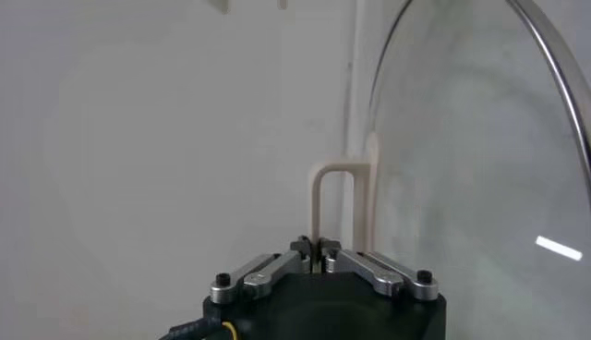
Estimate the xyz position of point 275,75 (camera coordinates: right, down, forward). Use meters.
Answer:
(-0.043, -0.182, 0.565)

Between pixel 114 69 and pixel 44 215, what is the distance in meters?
0.340

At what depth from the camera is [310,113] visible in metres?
0.587

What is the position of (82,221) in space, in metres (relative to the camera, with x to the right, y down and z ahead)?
(-0.448, 0.100, 0.623)

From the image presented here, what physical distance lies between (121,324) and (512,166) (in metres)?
0.829

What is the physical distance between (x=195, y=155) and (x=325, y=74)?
11.69 inches

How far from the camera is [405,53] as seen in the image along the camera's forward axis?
31.4 cm

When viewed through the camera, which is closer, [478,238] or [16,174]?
[478,238]

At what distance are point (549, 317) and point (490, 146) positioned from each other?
0.311 ft

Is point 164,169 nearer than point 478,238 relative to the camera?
No

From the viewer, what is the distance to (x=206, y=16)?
20.90 inches

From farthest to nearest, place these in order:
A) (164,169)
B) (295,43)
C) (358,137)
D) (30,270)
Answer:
(30,270), (164,169), (295,43), (358,137)

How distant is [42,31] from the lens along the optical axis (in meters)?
0.520

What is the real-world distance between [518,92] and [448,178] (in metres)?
0.082

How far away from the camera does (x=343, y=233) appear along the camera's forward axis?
0.625 m

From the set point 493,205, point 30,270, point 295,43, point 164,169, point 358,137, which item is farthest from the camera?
point 30,270

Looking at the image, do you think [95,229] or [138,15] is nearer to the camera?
[138,15]

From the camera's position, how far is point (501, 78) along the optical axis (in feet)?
0.579

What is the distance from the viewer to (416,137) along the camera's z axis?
0.286 meters

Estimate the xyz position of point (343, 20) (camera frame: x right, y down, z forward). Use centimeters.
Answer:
(8.1, -27.4, 54.6)

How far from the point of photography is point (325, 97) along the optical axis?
0.581 metres

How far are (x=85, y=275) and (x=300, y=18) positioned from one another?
0.698 meters

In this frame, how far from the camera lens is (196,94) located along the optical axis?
0.567 m
